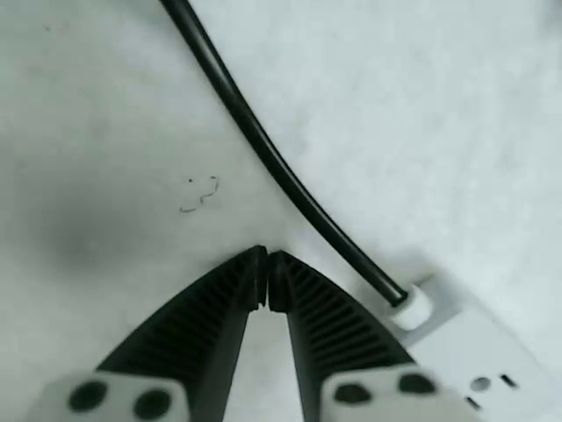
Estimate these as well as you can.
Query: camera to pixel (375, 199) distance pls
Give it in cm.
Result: Maybe 11 cm.
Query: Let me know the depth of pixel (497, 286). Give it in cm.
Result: It's roughly 13 cm from the lens.
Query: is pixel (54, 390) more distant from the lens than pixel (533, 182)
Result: No
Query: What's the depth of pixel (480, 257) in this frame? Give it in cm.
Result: That's 12 cm.
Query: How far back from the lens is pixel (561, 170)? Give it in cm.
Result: Pixel (561, 170) sits about 11 cm away.
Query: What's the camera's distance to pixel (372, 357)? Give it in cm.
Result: It's roughly 9 cm from the lens.
